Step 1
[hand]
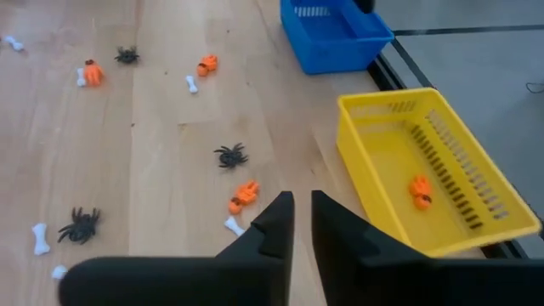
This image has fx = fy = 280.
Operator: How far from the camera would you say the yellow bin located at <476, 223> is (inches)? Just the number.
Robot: 9.7
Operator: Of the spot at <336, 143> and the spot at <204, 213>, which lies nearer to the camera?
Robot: spot at <204, 213>
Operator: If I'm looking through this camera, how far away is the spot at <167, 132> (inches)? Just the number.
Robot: 11.3
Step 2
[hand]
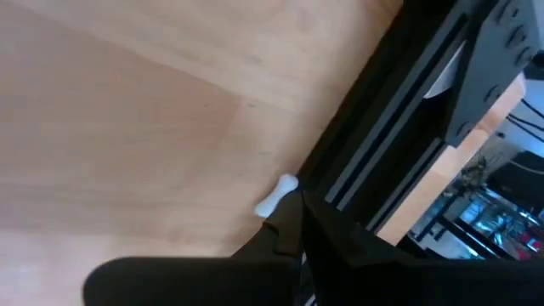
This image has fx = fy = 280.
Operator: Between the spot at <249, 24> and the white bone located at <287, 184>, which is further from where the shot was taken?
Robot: white bone located at <287, 184>
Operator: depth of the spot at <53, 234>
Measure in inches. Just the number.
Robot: 3.5
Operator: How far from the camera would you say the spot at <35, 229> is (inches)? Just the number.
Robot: 3.4
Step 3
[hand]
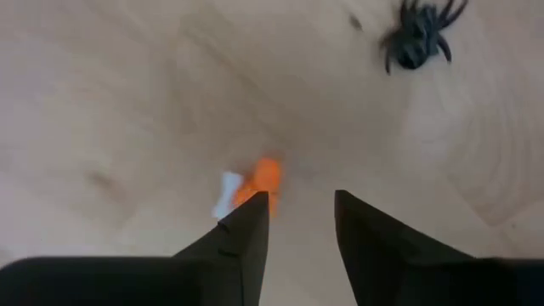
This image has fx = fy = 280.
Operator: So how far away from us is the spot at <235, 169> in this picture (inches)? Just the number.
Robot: 5.5
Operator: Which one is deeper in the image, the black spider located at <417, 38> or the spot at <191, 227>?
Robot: spot at <191, 227>
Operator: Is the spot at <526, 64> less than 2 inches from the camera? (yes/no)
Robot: No.
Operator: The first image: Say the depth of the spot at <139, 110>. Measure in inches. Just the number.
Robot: 11.8
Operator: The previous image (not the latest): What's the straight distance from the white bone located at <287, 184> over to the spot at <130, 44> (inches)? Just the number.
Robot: 3.3
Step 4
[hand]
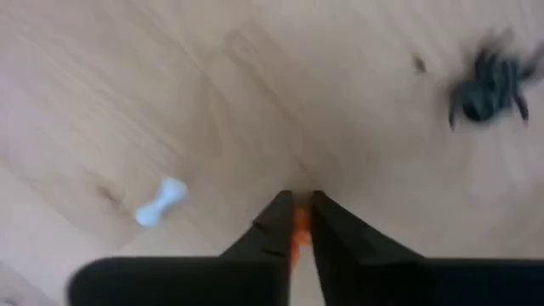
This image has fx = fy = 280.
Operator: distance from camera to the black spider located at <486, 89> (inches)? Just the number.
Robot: 3.3
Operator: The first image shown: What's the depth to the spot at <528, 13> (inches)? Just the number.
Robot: 96.5
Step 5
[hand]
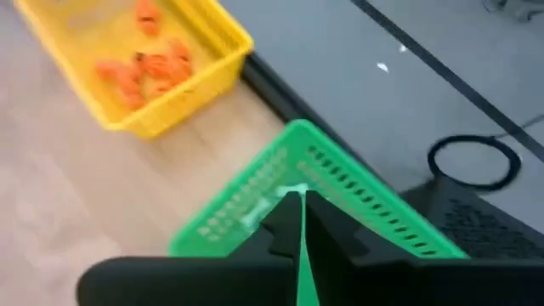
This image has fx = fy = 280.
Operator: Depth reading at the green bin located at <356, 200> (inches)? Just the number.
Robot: 7.6
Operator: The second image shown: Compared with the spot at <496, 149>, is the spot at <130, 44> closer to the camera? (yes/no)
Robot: Yes.
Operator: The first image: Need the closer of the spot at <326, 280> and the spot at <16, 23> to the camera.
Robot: spot at <326, 280>
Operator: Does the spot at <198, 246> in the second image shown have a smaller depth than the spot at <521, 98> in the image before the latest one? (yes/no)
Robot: No.
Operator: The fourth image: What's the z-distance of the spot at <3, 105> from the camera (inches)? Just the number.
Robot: 4.2
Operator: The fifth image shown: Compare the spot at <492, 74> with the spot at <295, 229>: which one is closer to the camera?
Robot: spot at <295, 229>
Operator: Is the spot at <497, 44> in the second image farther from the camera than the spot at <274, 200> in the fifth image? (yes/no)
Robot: No.
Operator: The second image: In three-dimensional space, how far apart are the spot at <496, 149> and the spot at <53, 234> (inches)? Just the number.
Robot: 134.6
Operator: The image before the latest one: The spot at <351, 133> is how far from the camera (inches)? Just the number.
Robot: 3.8
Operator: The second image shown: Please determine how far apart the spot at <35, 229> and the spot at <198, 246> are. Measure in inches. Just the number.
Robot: 2.4
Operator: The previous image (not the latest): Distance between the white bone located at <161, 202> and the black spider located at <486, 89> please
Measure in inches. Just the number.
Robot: 4.8
